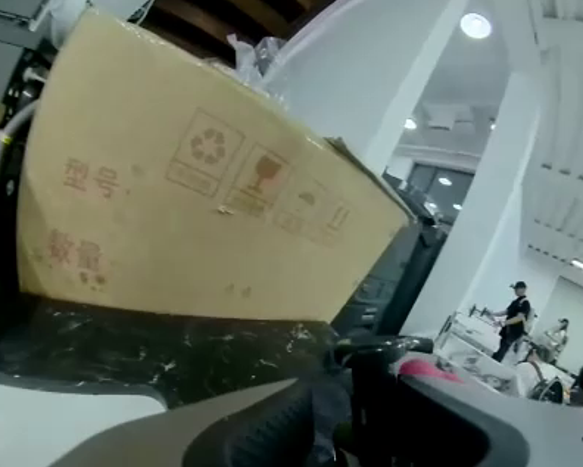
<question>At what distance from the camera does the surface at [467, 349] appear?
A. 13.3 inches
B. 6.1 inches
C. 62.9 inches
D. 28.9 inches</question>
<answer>D</answer>
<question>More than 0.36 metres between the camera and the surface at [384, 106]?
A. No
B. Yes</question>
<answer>B</answer>
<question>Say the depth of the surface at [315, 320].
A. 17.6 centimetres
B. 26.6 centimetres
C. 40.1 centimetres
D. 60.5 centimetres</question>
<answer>C</answer>
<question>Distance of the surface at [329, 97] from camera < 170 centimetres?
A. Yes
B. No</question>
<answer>A</answer>
